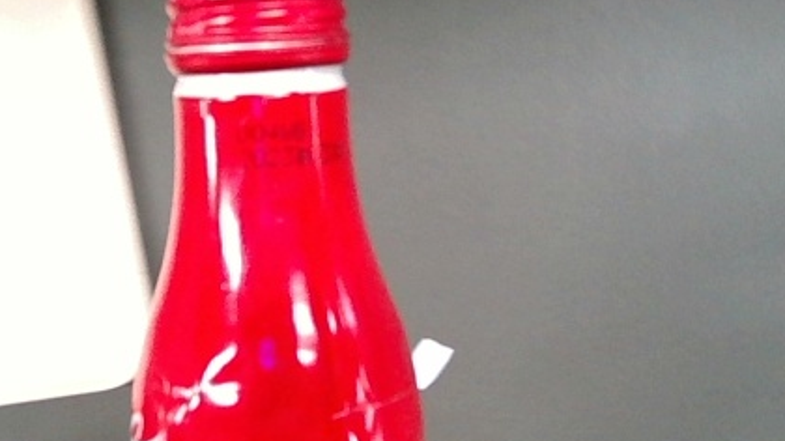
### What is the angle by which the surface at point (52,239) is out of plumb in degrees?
88°

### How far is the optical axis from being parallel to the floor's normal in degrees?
5°

